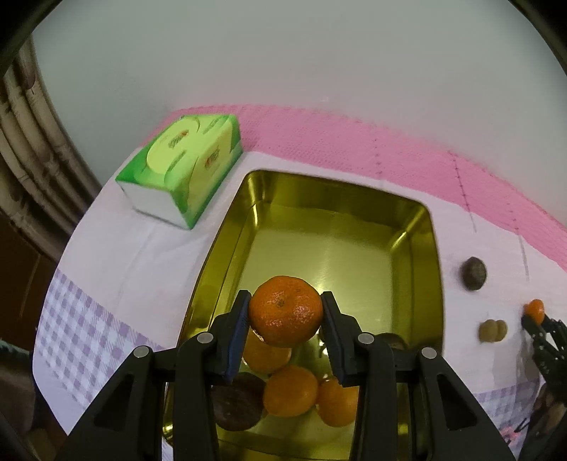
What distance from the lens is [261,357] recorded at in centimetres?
13.0

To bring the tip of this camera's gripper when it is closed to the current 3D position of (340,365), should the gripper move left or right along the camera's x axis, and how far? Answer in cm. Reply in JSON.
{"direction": "right", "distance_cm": 2.0}

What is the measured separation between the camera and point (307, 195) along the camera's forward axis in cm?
20.7

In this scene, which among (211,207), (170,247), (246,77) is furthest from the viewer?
(246,77)

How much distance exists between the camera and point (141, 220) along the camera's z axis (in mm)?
221

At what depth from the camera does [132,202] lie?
212mm

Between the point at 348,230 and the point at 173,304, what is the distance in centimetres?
18.2

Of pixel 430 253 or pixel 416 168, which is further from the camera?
pixel 416 168

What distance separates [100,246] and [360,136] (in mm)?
403

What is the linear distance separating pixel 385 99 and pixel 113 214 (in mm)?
445

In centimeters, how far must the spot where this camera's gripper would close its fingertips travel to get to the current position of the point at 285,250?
7.5

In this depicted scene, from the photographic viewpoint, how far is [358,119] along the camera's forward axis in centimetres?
32.0

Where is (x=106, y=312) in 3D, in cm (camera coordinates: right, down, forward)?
(-18.7, 7.6, 16.2)

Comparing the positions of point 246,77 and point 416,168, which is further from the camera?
point 246,77

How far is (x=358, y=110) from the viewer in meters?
0.307

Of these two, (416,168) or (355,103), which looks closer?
(416,168)

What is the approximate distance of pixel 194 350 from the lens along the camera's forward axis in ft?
0.221

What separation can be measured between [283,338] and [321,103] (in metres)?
0.360

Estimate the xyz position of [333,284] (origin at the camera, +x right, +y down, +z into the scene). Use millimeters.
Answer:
(43, 39, 185)

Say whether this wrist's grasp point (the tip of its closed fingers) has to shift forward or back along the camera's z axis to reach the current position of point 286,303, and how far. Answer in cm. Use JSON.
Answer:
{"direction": "back", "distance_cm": 3.0}

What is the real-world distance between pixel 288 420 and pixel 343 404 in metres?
0.051

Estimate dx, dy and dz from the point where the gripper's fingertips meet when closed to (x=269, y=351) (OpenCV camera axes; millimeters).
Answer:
(-9, 40, 1)

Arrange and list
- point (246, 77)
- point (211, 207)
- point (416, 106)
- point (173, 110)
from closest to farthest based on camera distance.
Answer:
point (211, 207)
point (416, 106)
point (246, 77)
point (173, 110)

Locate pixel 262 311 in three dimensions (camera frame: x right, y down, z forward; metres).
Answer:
(-0.011, 0.034, 0.100)

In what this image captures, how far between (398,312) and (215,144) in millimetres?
246

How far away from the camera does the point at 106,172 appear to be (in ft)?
2.109

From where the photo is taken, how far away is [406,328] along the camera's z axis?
0.162 m
